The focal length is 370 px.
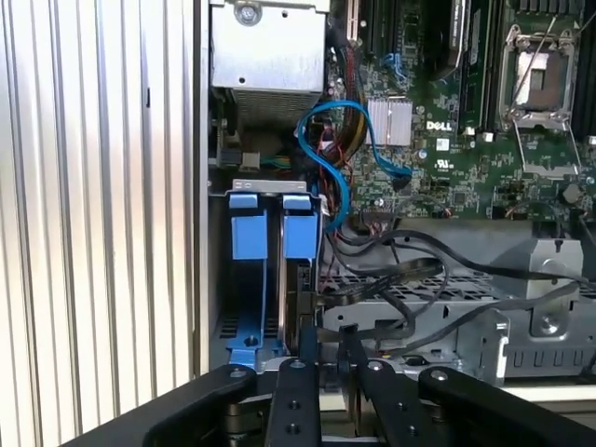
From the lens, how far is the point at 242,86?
203mm

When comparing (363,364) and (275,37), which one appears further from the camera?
(275,37)

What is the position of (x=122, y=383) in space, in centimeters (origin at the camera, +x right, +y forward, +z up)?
(-18.1, 37.8, -16.0)

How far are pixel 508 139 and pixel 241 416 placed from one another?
0.39 meters

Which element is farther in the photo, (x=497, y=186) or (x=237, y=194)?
(x=497, y=186)

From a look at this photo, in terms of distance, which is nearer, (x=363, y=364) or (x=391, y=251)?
(x=363, y=364)

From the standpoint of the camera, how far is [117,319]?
14.59 inches

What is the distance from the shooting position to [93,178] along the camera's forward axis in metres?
0.35

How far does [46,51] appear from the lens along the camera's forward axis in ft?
1.10

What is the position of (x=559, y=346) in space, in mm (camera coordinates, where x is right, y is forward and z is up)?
(230, 319, -104)

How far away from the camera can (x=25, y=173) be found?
1.134 ft

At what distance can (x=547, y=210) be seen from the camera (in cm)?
39.0

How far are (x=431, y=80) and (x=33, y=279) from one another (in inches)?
16.72

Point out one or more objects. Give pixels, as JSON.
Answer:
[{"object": "blue cable", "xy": [326, 168]}]

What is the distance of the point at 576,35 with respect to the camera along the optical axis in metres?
0.37

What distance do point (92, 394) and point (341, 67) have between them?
15.55 inches

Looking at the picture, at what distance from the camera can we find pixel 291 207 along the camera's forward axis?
0.22m

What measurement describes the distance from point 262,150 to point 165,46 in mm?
138
